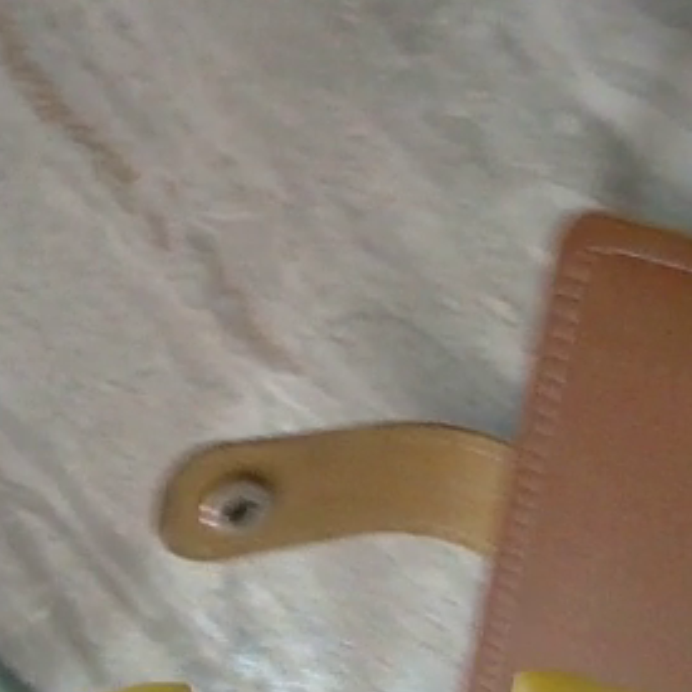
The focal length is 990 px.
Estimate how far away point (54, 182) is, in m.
0.222
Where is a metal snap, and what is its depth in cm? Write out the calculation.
Position in the image: (237, 504)
Edges: (202, 504), (270, 504)
Size in pixels = 270 - 202 = 68 px
Real size ≈ 1.1 cm
Depth = focal length * real size / size in pixels = 990 * 1.1 / 68 = 16.0 cm
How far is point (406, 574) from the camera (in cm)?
18.4
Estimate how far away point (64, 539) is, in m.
0.272
